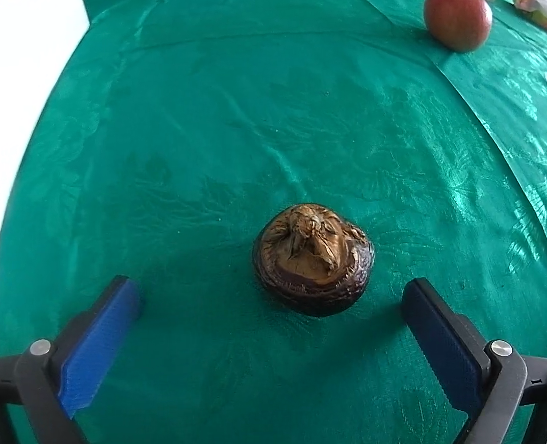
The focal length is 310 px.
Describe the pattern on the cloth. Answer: The cloth has a faint, shiny leafy or floral pattern.
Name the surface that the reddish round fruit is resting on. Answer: The green cloth
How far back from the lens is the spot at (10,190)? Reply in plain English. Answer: It's 0.136 metres away.
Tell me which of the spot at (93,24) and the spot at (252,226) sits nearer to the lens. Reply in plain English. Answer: the spot at (252,226)
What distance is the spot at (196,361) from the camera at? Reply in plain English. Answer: 0.102 metres, roughly.
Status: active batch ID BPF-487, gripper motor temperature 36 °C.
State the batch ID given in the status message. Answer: The batch ID is BPF-487.
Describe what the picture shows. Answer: A small round dark brown object with a dry, lighter brown top sits on a shiny green cloth between two gripper fingers with blue pads, with a reddish round fruit in the background.
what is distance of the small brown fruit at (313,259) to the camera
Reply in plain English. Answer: Roughly 0.095 metres from the viewpoint.
